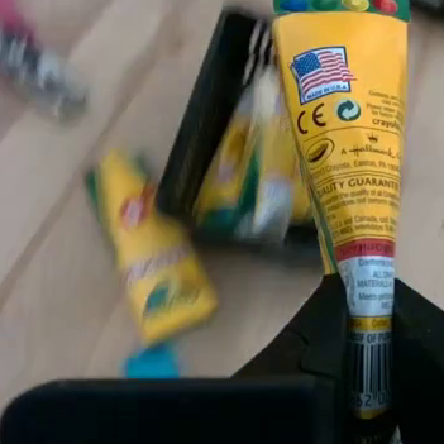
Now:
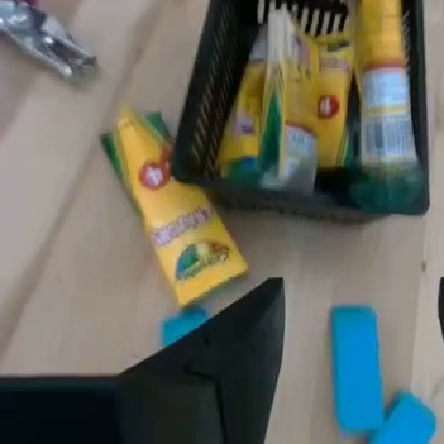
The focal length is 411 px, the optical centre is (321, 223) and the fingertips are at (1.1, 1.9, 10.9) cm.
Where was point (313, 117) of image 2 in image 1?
[288, 173]
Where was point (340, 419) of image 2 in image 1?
out of view
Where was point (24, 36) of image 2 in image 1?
[15, 72]
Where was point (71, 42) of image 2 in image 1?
[60, 82]
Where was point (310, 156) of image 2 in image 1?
[283, 209]
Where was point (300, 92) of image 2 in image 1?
[278, 150]
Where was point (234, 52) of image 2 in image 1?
[220, 107]
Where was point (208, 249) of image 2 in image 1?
[179, 288]
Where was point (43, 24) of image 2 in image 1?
[36, 62]
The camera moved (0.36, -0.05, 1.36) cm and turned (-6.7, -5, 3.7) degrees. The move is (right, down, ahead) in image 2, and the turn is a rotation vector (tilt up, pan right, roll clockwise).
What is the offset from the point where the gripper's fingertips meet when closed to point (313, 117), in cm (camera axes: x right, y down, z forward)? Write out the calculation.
Same point in image 1: (288, 173)
Lens distortion: small
Without the rotation = (288, 173) rotated by (6.7, 5, -3.7) degrees = (319, 125)
Parallax in y = 125 − 117 = 8 px, too small to triangulate
Estimated depth ≈ 20.8 cm
Right of the camera = (x − centre x) × depth ÷ focal length = (313 − 321) × 20.8 ÷ 411 = -0.4 cm
Down from the camera = (y − centre y) × depth ÷ focal length = (117 − 223) × 20.8 ÷ 411 = -5.4 cm
From the fingertips = (right, down, depth) − fingertips = (-0.4, -5.4, 20.8) − (1.1, 1.9, 10.9) = (-1.5, -7.3, 9.9) cm
Is that point where the fingertips would close? no
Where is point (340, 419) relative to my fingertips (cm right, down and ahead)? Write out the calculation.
Same point in image 1: out of view, so can't triangulate
Estimated depth ≈ 18.3 cm
Right of the camera = (x − centre x) × depth ÷ focal length = (340 − 321) × 18.3 ÷ 411 = 0.8 cm
Down from the camera = (y − centre y) × depth ÷ focal length = (419 − 223) × 18.3 ÷ 411 = 8.7 cm
From the fingertips = (right, down, depth) − fingertips = (0.8, 8.7, 18.3) − (1.1, 1.9, 10.9) = (-0.3, 6.8, 7.4) cm
Is that point where the fingertips would close? no
